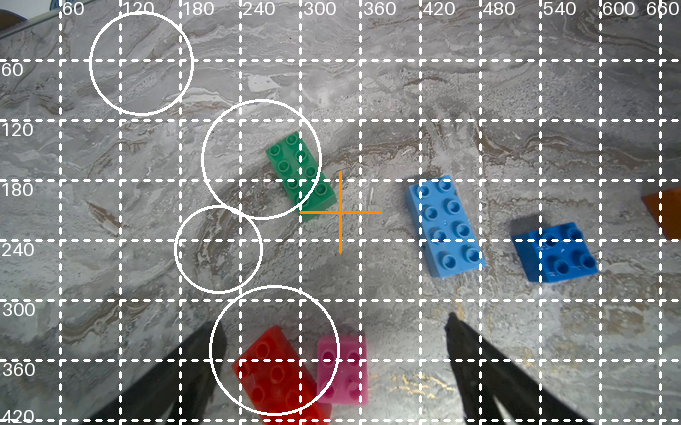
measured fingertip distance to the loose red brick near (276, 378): 9 centimeters.
